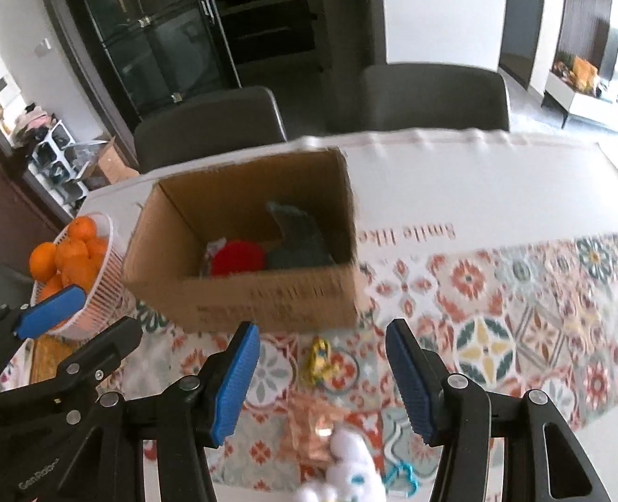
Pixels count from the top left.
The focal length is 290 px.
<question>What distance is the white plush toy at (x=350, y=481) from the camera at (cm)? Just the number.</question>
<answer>20.2</answer>
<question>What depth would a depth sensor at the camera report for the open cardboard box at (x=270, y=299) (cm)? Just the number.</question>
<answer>25.1</answer>
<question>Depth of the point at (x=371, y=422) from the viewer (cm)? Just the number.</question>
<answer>27.1</answer>
